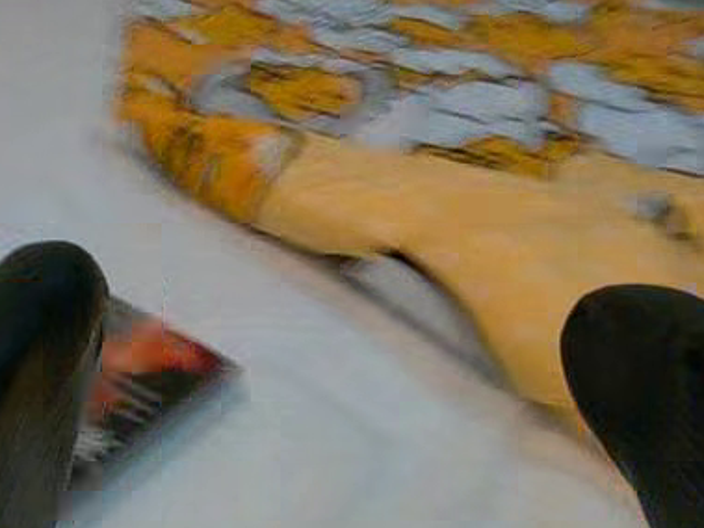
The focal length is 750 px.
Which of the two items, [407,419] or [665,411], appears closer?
[665,411]

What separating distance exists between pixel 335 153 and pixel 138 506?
0.774 ft

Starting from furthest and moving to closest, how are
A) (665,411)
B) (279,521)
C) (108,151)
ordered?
1. (108,151)
2. (279,521)
3. (665,411)

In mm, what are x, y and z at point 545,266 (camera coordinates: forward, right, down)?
(340, 84, 1)

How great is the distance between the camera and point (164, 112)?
1.611 ft

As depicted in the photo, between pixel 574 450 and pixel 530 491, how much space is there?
3.1cm

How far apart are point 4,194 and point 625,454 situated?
0.431m

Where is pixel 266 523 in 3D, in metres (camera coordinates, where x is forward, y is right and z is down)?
(0.264, -0.030, 0.091)

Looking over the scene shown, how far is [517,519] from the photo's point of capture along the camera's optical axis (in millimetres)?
279

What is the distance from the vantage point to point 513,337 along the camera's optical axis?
1.065ft

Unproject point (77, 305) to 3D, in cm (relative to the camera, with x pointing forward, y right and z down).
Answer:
(8.8, -3.3, 0.5)

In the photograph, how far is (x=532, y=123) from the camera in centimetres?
59.6

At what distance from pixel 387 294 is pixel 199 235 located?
121 millimetres

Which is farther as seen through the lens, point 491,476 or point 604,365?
point 491,476

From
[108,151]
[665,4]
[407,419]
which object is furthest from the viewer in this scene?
[665,4]

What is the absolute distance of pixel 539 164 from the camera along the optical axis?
20.76 inches

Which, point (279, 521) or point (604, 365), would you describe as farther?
point (279, 521)

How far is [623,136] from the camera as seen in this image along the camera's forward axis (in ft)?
1.936

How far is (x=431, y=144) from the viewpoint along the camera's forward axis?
53.6cm

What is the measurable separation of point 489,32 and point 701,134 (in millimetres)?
290

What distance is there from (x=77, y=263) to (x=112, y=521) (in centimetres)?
19.1

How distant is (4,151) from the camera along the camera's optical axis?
0.494 metres

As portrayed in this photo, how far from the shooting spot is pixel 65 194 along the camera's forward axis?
45.0 centimetres
